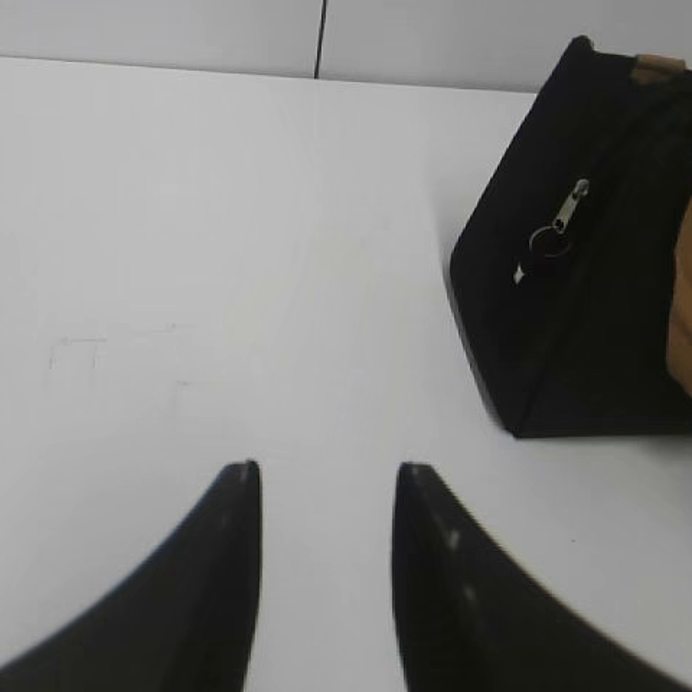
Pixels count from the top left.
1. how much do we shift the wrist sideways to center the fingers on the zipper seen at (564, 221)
Right by 12 cm
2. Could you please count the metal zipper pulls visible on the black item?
There is one metal zipper pull visible.
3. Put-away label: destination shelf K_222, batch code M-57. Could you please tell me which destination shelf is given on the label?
Shelf K_222
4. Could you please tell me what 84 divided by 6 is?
84 divided by 6 is 14.
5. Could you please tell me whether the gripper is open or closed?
The gripper is open.
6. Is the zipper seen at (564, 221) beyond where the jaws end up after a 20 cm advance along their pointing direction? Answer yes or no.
Yes
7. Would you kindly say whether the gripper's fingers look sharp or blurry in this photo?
The gripper's fingers look blurry.
